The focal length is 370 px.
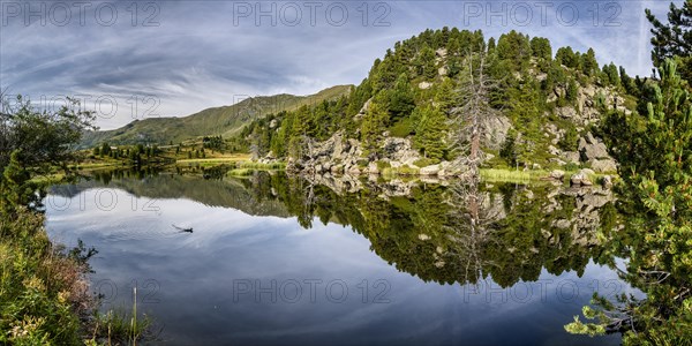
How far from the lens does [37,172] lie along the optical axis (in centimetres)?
2486

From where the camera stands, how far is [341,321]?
36.0 ft

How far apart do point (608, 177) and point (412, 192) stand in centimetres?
3831

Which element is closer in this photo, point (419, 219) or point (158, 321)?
point (158, 321)

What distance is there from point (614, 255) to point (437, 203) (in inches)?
994

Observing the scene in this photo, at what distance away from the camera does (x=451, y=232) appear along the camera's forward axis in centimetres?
2241

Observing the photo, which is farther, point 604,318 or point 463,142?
point 463,142

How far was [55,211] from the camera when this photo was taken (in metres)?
33.9

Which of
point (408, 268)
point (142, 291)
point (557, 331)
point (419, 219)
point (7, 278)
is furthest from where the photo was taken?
point (419, 219)

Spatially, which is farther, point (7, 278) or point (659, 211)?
point (7, 278)

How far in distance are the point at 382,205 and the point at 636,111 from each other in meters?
26.1

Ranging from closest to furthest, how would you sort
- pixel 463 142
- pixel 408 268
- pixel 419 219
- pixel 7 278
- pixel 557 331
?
pixel 7 278, pixel 557 331, pixel 408 268, pixel 419 219, pixel 463 142

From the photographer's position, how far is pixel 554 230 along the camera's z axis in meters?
23.6

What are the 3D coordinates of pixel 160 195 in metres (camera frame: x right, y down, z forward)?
(-24.11, 2.93, 48.53)

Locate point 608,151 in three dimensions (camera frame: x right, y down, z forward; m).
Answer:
(6.77, -0.55, 9.62)

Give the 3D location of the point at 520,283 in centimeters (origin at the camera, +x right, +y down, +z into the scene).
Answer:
(664, 418, 1416)

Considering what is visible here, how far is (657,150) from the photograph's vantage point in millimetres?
8094

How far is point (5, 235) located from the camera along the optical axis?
14.4 m

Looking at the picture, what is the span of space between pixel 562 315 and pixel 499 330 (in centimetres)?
263

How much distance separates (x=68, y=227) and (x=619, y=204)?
3111 cm

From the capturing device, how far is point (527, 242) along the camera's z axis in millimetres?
20156

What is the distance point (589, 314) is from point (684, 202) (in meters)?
3.14

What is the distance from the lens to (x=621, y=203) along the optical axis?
9.55m
